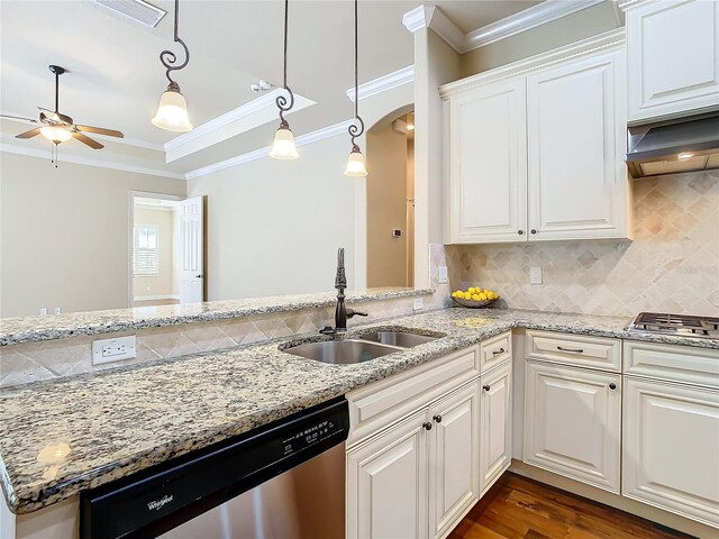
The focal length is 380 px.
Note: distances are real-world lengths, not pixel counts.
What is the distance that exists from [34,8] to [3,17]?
0.32 m

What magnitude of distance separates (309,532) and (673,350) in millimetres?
1709

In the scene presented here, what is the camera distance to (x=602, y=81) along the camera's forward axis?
2.06 meters

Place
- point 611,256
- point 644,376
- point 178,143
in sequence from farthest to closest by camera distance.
point 178,143, point 611,256, point 644,376

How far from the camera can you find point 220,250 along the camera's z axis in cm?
609

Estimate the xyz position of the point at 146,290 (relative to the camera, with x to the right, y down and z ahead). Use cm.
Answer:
(-577, 56, 1030)

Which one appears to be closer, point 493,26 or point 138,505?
point 138,505

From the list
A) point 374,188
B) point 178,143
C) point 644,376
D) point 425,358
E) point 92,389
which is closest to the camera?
point 92,389

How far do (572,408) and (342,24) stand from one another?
8.81ft

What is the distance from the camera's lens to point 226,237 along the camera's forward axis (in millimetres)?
5973

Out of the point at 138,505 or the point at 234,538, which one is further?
the point at 234,538

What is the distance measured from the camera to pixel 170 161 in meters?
5.93

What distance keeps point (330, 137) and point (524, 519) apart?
3987mm

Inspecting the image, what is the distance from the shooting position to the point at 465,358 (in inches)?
66.3

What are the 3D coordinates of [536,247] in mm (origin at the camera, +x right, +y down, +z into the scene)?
(1206, -149, 2594)

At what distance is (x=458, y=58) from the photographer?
2855mm

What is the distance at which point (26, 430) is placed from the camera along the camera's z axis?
30.5 inches

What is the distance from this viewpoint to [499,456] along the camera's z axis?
2.01 metres

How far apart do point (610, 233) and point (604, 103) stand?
70 centimetres

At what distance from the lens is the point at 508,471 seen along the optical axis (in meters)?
2.27

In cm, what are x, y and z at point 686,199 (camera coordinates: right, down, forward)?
(180, -38, 209)

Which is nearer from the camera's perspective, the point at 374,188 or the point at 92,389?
the point at 92,389

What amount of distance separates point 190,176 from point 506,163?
19.4ft
